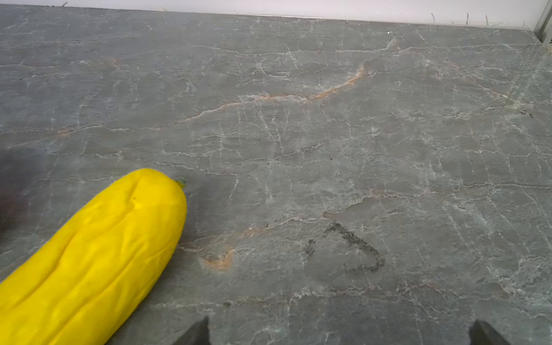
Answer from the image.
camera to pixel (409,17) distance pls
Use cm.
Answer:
38.0 centimeters
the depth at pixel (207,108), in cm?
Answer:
28.3 centimeters
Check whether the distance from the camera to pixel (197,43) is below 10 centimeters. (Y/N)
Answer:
N
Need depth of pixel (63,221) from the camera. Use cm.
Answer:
22.5 centimeters
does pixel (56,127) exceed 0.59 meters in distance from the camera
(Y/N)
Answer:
N
